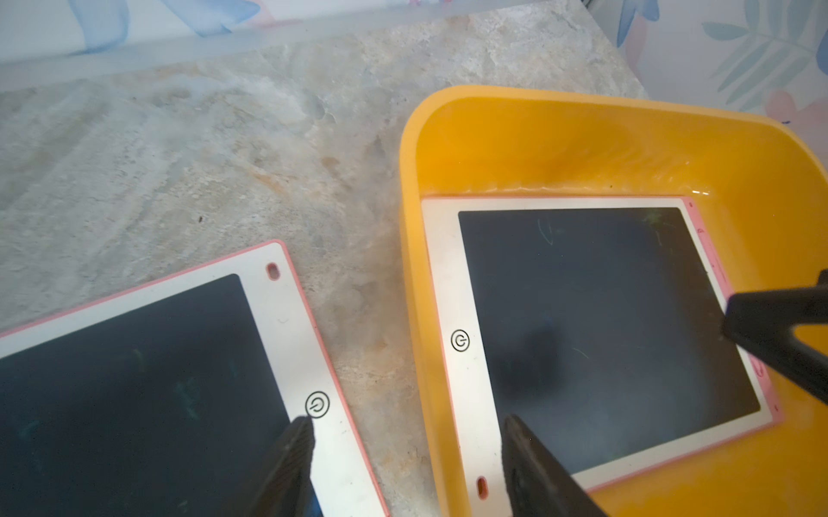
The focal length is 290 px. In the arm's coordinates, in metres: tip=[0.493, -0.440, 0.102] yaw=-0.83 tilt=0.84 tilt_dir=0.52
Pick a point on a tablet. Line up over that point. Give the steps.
Tablet: pixel (582, 291)
Going straight down, the gripper lands at: (375, 404)
Error right in the image: about 0.155 m
Error up in the image: about 0.071 m
Image right, in the arm's axes = (cos(yaw), sin(yaw)) = (cos(-0.83), sin(-0.83)) = (0.675, -0.738)
Image up, in the arm's axes = (-sin(yaw), cos(yaw)) = (0.738, 0.675)
Move = error right * image right + error up * image up = 0.155 * (0.675, -0.738) + 0.071 * (0.738, 0.675) = (0.157, -0.066) m
Goal = tip + move = (0.493, -0.440) + (0.157, -0.066) = (0.650, -0.506) m
Length of the move = sqrt(0.157^2 + (-0.066)^2) = 0.170 m
Already lined up (within 0.02 m)? 0.170 >= 0.02, so no
